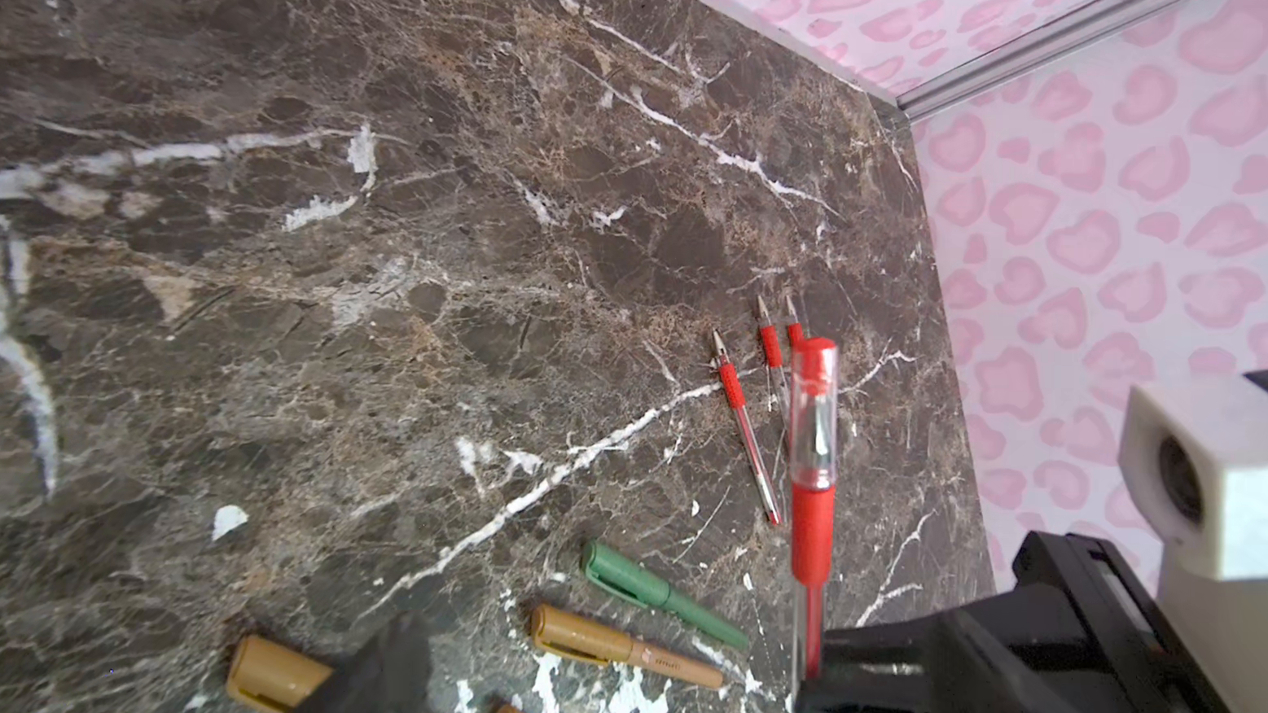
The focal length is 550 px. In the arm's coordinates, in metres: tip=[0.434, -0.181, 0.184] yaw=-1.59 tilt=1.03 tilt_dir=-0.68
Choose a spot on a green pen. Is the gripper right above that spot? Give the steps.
Green pen: at (612, 568)
Where the gripper would land: (362, 558)
Gap right in the picture ~ 0.113 m
Gap up in the picture ~ -0.012 m
Picture right, in the arm's axes = (cos(yaw), sin(yaw)) = (cos(-1.59), sin(-1.59)) = (-0.019, -1.000)
Picture up, in the arm's axes = (-sin(yaw), cos(yaw)) = (1.000, -0.019)
Move = gap right * picture right + gap up * picture up = 0.113 * (-0.019, -1.000) + (-0.012) * (1.000, -0.019) = (-0.014, -0.113) m
New position = tip + move = (0.434, -0.181) + (-0.014, -0.113) = (0.420, -0.294) m
Distance to move = sqrt((-0.014)**2 + (-0.113)**2) = 0.114 m
Lined up (within 0.02 m)? 0.114 >= 0.02, so no
